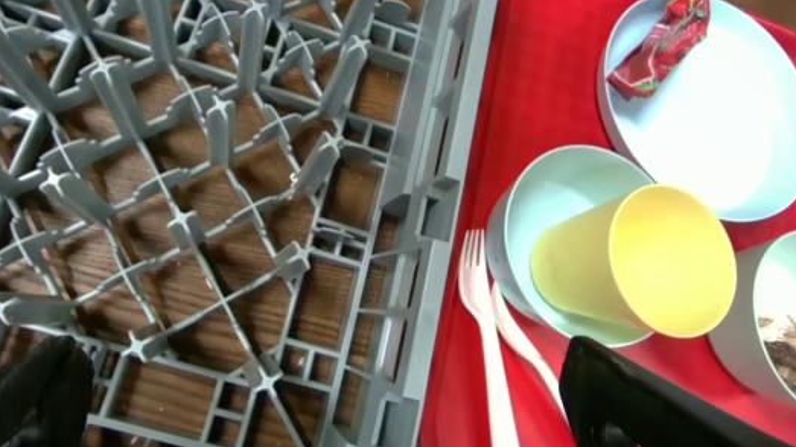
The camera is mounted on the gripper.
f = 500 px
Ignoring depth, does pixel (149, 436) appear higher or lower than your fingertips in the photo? lower
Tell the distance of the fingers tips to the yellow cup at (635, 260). 25.2 centimetres
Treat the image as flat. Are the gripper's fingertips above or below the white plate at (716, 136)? below
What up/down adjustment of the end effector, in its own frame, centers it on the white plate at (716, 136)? 5.9 centimetres down
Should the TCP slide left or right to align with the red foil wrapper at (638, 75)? right
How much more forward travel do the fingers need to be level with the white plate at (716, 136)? 29.2 centimetres
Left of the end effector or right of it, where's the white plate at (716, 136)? right
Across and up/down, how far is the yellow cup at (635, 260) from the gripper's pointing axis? 17.5 centimetres right, 8.6 centimetres down
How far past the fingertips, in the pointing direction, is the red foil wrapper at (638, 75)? 28.1 centimetres
